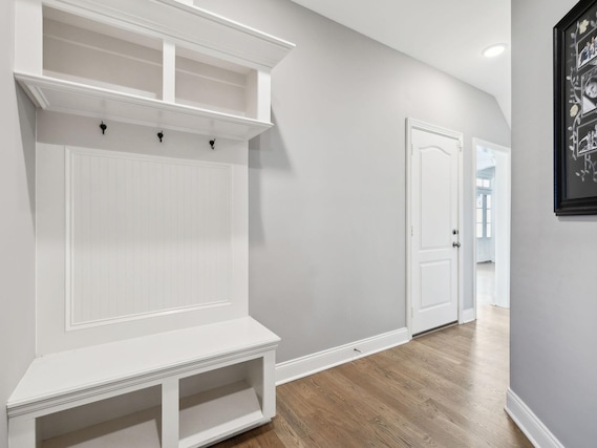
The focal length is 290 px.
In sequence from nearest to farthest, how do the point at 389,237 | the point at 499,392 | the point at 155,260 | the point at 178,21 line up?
the point at 178,21 < the point at 155,260 < the point at 499,392 < the point at 389,237

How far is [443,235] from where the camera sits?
318 centimetres

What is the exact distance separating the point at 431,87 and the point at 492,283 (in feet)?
13.6

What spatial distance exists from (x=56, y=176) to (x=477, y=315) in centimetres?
431

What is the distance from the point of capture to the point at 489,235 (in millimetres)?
9026

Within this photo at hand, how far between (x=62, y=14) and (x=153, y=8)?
1.38ft

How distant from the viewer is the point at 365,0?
216cm

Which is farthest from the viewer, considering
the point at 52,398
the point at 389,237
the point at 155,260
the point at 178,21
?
the point at 389,237

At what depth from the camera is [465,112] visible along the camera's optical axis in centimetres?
344

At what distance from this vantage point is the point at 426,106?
9.95ft

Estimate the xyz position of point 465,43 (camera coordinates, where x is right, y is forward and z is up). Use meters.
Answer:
(1.49, 2.71, 1.63)

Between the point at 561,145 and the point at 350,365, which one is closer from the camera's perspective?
the point at 561,145

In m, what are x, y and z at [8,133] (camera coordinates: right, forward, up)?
(-1.05, 1.01, 0.33)

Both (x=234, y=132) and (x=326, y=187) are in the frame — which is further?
(x=326, y=187)

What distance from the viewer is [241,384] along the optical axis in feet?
5.96

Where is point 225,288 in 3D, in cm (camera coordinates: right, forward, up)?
(-47, 183, -40)

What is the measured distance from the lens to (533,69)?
162 cm

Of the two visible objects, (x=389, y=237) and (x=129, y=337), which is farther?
(x=389, y=237)

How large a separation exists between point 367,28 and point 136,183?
221 cm

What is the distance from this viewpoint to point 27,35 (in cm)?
108

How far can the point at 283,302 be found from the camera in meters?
2.09

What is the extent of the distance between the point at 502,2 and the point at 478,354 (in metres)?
2.78

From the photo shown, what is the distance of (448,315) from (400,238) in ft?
3.80
